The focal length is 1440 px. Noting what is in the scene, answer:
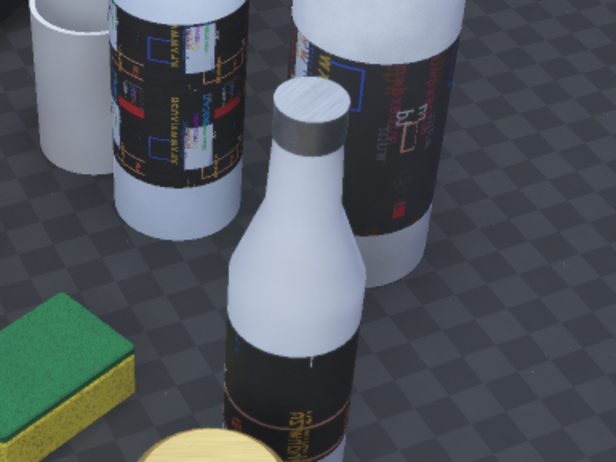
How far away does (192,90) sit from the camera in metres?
0.772

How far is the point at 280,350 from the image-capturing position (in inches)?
24.41

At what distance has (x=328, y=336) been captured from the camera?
0.619m

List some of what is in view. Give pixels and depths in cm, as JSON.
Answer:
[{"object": "sponge", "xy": [34, 386], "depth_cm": 70.3}, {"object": "bottle", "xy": [298, 298], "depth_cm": 60.3}]

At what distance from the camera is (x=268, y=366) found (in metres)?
0.629

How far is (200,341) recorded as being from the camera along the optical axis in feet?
2.570

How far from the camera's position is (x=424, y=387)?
769mm

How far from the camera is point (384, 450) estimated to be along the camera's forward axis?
2.412 feet
